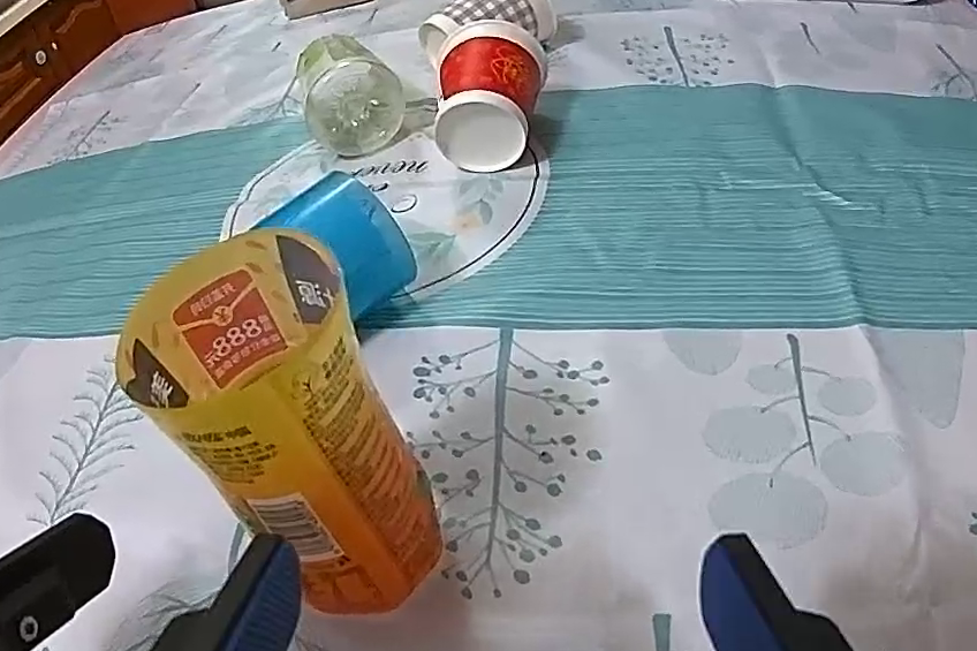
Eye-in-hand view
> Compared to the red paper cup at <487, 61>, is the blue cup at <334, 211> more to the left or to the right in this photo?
Left
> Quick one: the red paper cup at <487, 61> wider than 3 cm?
Yes
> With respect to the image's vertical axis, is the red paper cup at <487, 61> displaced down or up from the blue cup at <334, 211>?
Up
